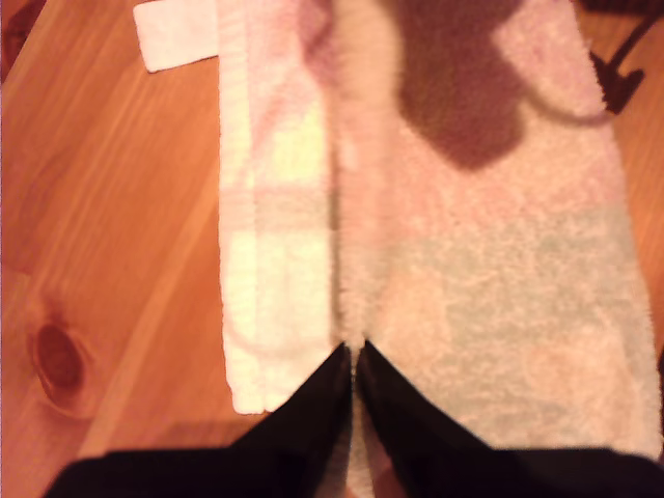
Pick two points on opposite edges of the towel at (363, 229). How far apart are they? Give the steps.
Actual size ≈ 14.3 cm
Opposite edges: (219, 231), (630, 226)
Size in the image = sqrt((630 - 219)^2 + (231 - 226)^2) = 411 px
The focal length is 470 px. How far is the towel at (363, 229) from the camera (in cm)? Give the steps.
Depth = focal length * actual size / size in the image = 470 * 14.3 / 411 = 16.4 cm
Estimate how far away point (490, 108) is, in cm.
15.6
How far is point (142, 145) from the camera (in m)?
0.185
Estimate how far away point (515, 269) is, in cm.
15.3
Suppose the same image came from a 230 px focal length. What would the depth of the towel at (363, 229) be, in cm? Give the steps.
Depth = focal length * actual size / size in the image = 230 * 14.3 / 411 = 8.0 cm
